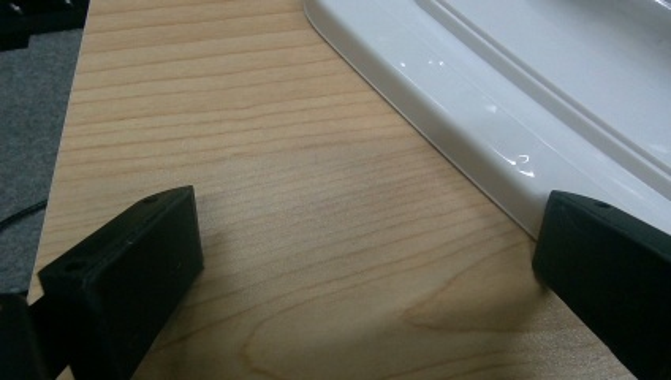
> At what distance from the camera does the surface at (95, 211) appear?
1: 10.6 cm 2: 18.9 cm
1
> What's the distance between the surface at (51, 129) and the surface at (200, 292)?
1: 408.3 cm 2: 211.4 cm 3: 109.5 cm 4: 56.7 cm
3
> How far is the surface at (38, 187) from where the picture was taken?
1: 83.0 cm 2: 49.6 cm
1
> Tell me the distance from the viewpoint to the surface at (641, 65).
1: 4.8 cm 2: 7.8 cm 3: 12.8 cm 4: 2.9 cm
3
